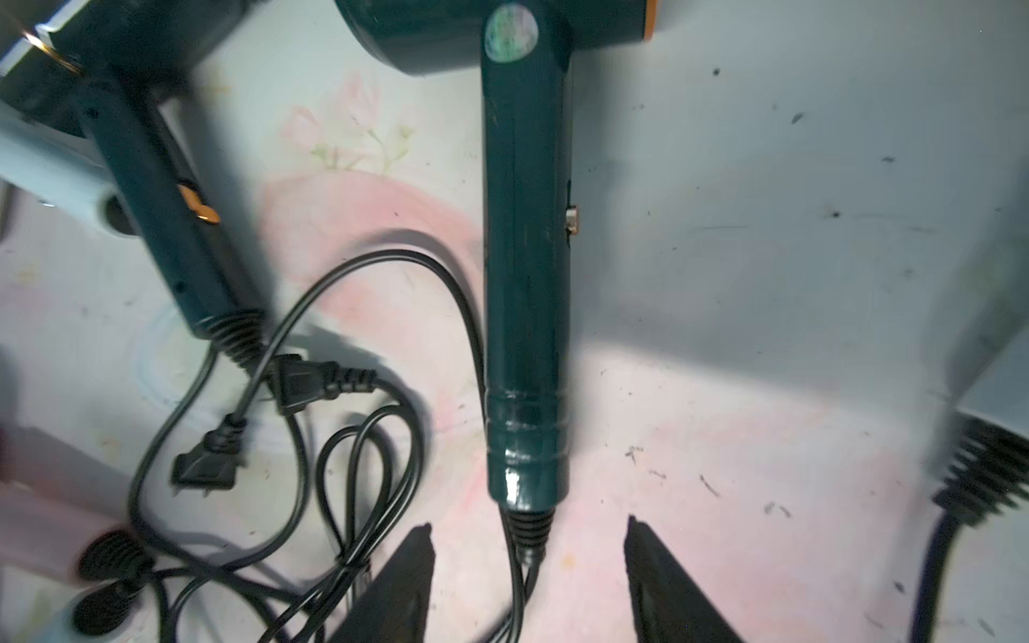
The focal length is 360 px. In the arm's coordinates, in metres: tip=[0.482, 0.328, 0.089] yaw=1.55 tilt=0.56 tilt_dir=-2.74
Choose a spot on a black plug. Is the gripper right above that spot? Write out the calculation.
Black plug: pixel (302, 380)
Where the gripper would land: (541, 498)
Offset right in the picture ≈ -0.124 m
Offset up in the picture ≈ 0.031 m
Picture right, in the arm's axes = (cos(yaw), sin(yaw)) = (cos(1.55), sin(1.55)) = (0.021, 1.000)
Picture up, in the arm's axes = (-sin(yaw), cos(yaw)) = (-1.000, 0.021)
Move = offset right · picture right + offset up · picture up = -0.124 · (0.021, 1.000) + 0.031 · (-1.000, 0.021) = (-0.034, -0.123) m
Target = tip + move = (0.482, 0.328) + (-0.034, -0.123) = (0.448, 0.205) m
Distance to move = √((-0.034)² + (-0.123)²) = 0.128 m
Lined up (within 0.02 m)? 0.128 ≥ 0.02, so no
